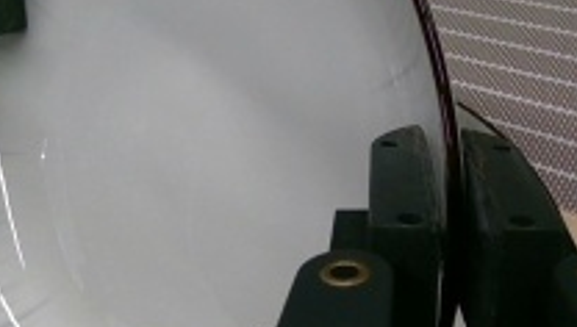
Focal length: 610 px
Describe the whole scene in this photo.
A large, shiny, pale grey dish-like object with a dark edge fills most of the view. Dark gripper fingers are at its rim in the lower right, one of them with a brass-coloured ring around a hole. Behind it, at the upper right, is a woven-looking surface with pale stripes.
42 cm — is the plate near (165,148) closer than that to the camera? Reply YES or NO.
YES.
Pixel (389,31) or pixel (242,314): which one is farther away from the camera?
pixel (242,314)
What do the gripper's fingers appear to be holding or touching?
They appear to be gripping the rim of a large, pale grey dish-like object.
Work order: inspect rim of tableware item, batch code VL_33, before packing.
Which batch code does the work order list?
The work order lists batch code VL_33.
Does the gap between the lens and pixel (90,170) exceed 10 cm? Reply YES or NO.
YES.
Which is nearer to the camera, would you say: pixel (26,139) or pixel (414,15)?
pixel (414,15)
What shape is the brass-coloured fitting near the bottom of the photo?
A round ring
